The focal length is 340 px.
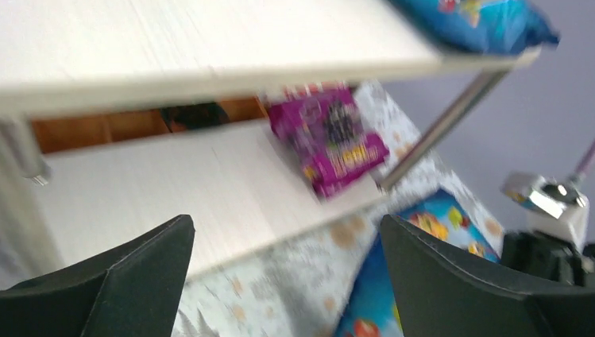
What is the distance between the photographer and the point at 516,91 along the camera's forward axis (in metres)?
0.711

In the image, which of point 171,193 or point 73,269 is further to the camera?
point 171,193

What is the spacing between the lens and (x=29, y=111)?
131 mm

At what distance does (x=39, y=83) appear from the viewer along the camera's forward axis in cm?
12.6

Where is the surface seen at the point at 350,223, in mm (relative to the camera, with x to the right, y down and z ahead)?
(91, 95, 587)

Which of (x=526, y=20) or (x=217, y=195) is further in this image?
(x=217, y=195)

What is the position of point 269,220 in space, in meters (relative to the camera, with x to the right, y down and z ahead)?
(-0.038, 0.070, 0.458)

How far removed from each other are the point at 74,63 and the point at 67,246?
0.289 meters

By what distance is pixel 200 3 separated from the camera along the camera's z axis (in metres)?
0.195

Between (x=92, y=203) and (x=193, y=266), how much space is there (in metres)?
0.138

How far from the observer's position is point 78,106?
0.141m

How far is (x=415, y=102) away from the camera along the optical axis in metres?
0.905

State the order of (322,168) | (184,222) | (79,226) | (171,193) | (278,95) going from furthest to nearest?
1. (278,95)
2. (322,168)
3. (171,193)
4. (79,226)
5. (184,222)

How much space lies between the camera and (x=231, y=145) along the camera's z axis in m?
0.514

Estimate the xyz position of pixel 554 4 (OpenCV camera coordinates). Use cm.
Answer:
(47.3, -30.2, 63.2)

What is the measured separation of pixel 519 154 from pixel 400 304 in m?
0.754

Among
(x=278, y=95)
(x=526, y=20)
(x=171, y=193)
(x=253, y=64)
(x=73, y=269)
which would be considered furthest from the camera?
(x=278, y=95)

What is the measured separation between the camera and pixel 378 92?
0.880 metres

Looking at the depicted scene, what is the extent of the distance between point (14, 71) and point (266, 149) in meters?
0.412

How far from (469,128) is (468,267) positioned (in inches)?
32.13

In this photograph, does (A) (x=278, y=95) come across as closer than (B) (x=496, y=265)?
No

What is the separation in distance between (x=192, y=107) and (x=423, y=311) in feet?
1.626

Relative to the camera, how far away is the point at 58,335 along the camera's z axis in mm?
61
